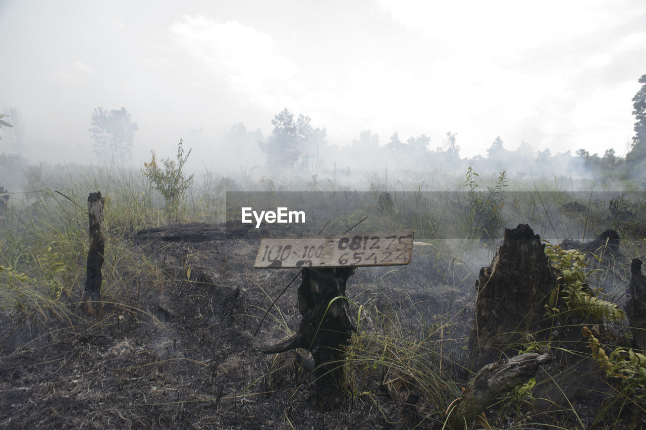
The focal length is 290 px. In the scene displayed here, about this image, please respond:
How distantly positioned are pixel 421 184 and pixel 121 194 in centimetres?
734

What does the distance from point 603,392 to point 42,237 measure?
5019 mm

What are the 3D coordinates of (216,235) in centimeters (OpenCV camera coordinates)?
(-155, 30, 429)

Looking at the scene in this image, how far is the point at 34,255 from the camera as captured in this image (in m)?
2.94

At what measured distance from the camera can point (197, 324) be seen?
8.07ft

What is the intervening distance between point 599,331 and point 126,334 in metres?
3.15

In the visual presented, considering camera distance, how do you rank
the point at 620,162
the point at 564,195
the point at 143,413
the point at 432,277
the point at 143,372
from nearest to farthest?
the point at 143,413
the point at 143,372
the point at 432,277
the point at 564,195
the point at 620,162

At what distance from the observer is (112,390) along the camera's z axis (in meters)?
1.74

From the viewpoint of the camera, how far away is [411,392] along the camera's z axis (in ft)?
5.66

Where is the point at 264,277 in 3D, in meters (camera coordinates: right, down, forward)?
(-0.68, 0.72, 3.42)

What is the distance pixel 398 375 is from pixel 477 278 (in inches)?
87.1

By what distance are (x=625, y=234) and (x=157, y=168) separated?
6.92 meters

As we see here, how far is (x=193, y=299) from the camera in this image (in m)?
2.78

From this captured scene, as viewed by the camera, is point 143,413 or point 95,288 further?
point 95,288

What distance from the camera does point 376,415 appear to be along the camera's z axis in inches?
62.9

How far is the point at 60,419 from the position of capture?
4.94ft

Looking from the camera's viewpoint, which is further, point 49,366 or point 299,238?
point 49,366

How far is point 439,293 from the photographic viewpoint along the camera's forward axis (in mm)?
3111

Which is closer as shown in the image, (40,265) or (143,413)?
(143,413)

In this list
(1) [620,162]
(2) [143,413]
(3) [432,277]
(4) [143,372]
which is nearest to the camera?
(2) [143,413]

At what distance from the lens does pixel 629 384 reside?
1372mm

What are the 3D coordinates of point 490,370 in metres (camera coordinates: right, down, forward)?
(0.70, 0.65, 1.23)

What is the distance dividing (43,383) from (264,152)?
34.2 meters
